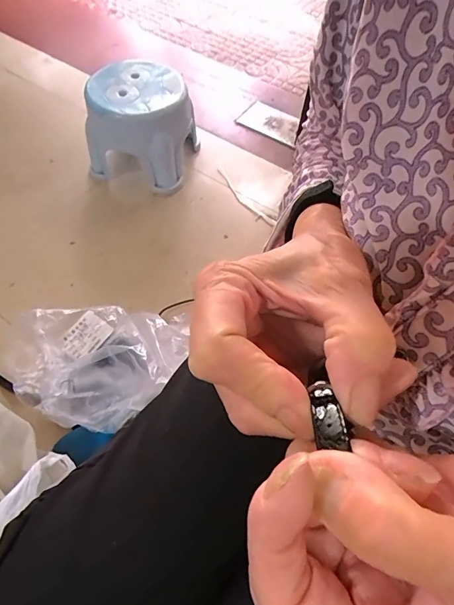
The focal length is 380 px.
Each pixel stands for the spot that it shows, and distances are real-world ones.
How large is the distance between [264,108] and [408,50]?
1131 mm

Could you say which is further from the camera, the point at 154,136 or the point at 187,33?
the point at 187,33

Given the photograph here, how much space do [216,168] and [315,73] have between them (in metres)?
0.786

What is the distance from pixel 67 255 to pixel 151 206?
0.240m

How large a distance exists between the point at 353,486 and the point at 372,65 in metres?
0.191

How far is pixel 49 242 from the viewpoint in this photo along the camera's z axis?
33.97 inches

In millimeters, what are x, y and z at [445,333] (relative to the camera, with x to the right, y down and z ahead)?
(102, 14, 179)

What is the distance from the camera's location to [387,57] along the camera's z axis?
0.184 m

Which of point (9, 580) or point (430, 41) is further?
point (9, 580)

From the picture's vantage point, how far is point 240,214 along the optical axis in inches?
37.40

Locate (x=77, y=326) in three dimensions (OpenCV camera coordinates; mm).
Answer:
(-230, 37, 591)

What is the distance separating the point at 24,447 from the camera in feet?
1.720

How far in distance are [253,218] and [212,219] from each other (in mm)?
101

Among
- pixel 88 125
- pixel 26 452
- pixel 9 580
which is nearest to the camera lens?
pixel 9 580

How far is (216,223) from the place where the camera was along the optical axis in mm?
942

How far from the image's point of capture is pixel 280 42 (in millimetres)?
1508

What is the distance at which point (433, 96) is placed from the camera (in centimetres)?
17.3

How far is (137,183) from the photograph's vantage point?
102.5 centimetres

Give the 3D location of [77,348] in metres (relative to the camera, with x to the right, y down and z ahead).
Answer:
(-0.225, 0.069, 0.577)

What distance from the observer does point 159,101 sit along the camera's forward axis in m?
0.865

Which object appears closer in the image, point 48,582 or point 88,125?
point 48,582

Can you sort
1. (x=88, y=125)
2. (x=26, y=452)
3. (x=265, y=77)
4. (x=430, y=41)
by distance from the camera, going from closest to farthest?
(x=430, y=41), (x=26, y=452), (x=88, y=125), (x=265, y=77)

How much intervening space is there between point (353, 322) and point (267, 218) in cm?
84.1
